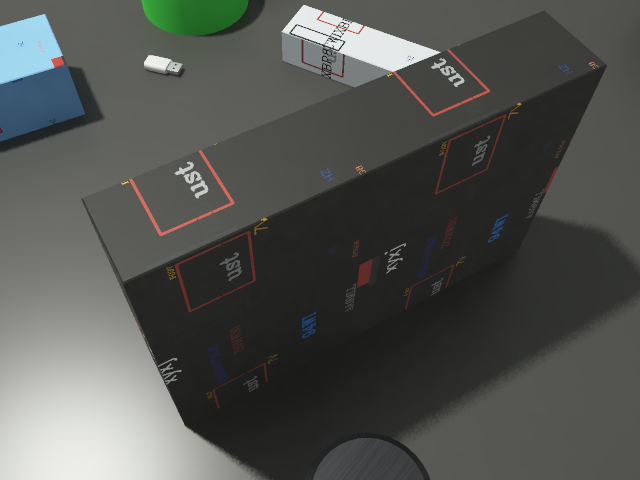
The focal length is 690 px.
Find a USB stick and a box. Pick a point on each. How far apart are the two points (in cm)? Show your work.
USB stick: at (162, 65), depth ≈ 66.7 cm
Box: at (342, 209), depth ≈ 36.8 cm
Gap in the image plane ≈ 22.4 cm
Depth gap = 66.7 - 36.8 = 29.9 cm
Total distance = √(gap in the image plane² + depth gap²) = √(22.4² + 29.9²) = 37.4 cm
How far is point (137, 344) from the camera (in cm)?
51.5
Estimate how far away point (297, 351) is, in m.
0.485
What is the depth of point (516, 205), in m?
0.493
